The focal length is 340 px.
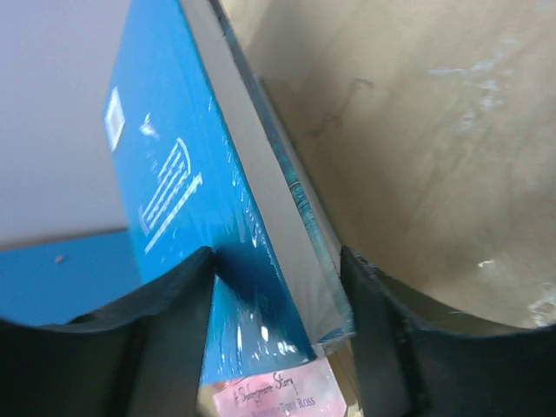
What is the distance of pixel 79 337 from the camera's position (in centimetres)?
4.7

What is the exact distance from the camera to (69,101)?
1.194 feet

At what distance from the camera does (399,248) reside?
0.185 m

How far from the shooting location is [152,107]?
0.580ft

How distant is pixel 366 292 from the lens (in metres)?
0.105

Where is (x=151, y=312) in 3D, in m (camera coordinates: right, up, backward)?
(-0.030, -0.022, -0.077)

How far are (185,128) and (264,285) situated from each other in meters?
0.079

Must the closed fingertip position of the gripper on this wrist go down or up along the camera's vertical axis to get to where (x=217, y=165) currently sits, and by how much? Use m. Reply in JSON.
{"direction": "up", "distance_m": 0.037}

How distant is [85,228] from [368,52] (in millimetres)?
527

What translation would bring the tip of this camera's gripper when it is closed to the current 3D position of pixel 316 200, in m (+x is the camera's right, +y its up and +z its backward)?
(0.023, 0.027, -0.082)

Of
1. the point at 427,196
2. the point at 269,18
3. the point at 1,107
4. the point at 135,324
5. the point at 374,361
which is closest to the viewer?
the point at 135,324

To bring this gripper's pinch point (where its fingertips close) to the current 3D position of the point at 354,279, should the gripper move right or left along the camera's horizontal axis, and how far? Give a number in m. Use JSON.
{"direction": "right", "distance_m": 0.026}

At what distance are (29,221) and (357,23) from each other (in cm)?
50.8

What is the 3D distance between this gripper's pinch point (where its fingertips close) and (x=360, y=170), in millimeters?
81

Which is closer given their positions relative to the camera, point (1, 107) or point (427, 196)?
point (427, 196)

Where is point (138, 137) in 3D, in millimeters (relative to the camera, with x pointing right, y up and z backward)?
(-85, 44, -198)

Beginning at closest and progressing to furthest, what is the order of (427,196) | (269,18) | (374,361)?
(374,361) < (427,196) < (269,18)

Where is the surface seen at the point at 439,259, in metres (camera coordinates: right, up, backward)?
(0.076, -0.022, -0.168)

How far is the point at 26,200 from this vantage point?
443 millimetres

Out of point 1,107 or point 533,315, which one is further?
point 1,107

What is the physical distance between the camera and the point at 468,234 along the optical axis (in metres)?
0.154

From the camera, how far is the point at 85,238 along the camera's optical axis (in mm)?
558

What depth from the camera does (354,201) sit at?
0.678ft

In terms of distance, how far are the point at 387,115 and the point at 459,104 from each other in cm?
3.8

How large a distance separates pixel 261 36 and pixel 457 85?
0.539 ft

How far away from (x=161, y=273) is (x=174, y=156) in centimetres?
6.9

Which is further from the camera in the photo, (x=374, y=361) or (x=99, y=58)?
(x=99, y=58)
